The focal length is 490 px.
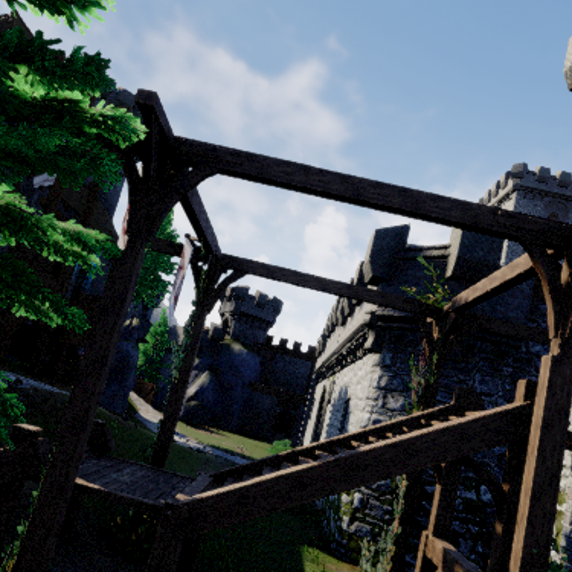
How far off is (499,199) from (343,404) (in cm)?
5021

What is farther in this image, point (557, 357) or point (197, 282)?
point (197, 282)

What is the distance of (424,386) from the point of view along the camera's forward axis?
1213 cm

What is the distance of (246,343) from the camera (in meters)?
61.1

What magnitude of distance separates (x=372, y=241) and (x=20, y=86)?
1511 centimetres

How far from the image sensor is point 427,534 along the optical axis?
10082 millimetres

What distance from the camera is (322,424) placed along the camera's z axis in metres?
31.0

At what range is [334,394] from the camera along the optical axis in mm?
29144

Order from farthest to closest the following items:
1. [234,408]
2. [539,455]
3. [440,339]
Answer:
[234,408]
[440,339]
[539,455]

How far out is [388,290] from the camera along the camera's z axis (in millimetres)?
17954

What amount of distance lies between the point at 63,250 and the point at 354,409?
52.7 feet

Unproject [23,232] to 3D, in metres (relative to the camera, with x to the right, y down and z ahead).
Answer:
(-2.51, -0.49, 4.62)

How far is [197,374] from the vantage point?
5628 cm

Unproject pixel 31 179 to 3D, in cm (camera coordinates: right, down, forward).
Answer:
(-1542, -634, 2940)

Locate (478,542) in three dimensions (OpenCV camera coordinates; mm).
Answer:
(5815, 7832, 14587)

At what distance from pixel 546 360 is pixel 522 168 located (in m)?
60.5

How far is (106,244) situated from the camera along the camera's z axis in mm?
5042

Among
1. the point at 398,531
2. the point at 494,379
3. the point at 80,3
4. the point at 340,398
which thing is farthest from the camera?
the point at 340,398

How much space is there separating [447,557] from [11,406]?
8287mm

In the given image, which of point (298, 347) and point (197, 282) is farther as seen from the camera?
point (298, 347)

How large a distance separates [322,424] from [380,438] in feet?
70.4

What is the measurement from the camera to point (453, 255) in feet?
52.7

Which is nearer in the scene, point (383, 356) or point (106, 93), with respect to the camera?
point (383, 356)
